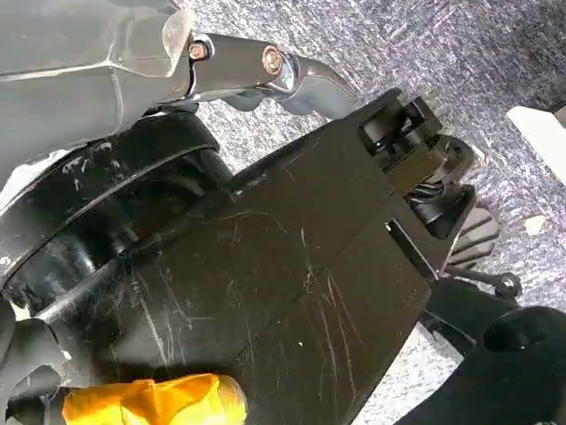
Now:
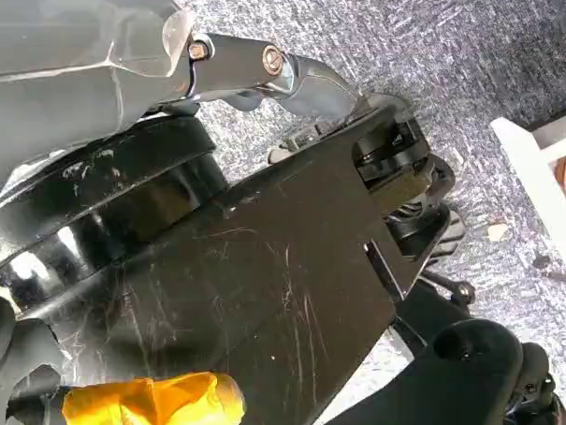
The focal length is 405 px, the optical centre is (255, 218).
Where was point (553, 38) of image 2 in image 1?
[555, 20]
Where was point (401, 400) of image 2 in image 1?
[457, 401]
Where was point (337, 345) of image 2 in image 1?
[370, 329]
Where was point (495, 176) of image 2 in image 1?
[521, 167]
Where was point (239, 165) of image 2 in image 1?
hidden
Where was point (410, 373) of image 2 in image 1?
[462, 373]
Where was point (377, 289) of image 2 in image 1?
[407, 269]
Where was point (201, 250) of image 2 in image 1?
[210, 235]
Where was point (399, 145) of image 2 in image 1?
[408, 129]
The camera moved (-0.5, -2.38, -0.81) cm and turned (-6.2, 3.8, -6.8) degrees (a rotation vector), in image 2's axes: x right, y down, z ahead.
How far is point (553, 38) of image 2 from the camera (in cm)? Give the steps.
In image 1: (555, 20)
Lens distortion: small
Corrected for the turn = (555, 20) rotated by (6.2, -3.8, 6.8) degrees = (554, 11)
Parallax in y = 11 - 38 = -27 px
Pixels from centre = 11 - 218 = -207 px
Depth = (focal length * move down - pixels from centre * move ahead) / parallax = (405 * (-2.38) - (-207) * (-0.81)) / (-27) = (-963.9 - 167.67) / (-27) = -1131.57 / (-27) = 41.9 cm
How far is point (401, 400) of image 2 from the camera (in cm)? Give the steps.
In image 1: (457, 401)
Lens distortion: small
Corrected for the turn = (457, 401) rotated by (6.2, -3.8, 6.8) degrees = (398, 366)
Parallax in y = 366 - 400 = -34 px
Pixels from centre = 366 - 218 = 148 px
Depth = (focal length * move down - pixels from centre * move ahead) / parallax = (405 * (-2.38) - 148 * (-0.81)) / (-34) = (-963.9 - (-119.88)) / (-34) = -844.02 / (-34) = 24.8 cm
